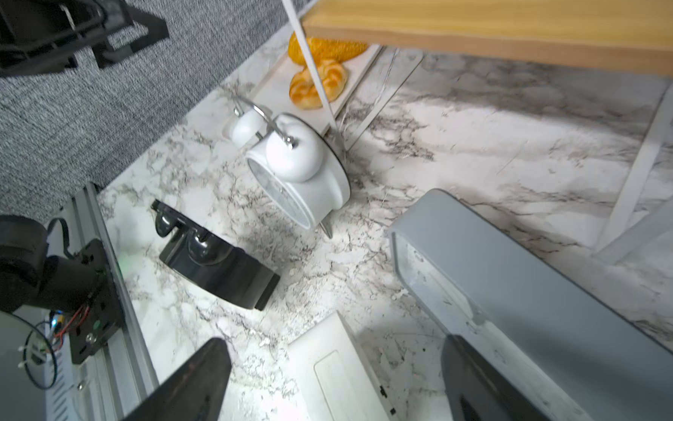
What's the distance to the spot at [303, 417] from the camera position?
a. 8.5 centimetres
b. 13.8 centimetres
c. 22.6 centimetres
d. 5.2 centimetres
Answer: c
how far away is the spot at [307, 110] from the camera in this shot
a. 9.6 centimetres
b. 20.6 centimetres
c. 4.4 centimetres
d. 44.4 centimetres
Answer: d
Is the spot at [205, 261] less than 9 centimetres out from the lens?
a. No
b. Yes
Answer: a
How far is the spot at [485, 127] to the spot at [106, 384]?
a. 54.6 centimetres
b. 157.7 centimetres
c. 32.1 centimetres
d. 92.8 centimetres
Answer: a
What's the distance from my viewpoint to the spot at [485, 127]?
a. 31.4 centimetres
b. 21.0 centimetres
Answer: a
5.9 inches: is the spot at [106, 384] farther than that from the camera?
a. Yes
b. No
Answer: a
